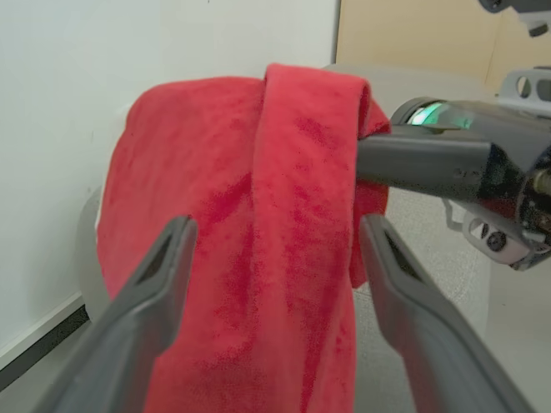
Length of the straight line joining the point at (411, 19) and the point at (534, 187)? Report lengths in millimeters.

1689 mm

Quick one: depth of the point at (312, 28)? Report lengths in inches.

59.1 in

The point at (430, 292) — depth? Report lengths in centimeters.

8.2 cm

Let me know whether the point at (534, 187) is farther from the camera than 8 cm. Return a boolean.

True

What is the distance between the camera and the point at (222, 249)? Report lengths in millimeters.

119 mm

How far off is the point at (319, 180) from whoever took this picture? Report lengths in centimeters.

12.3 cm

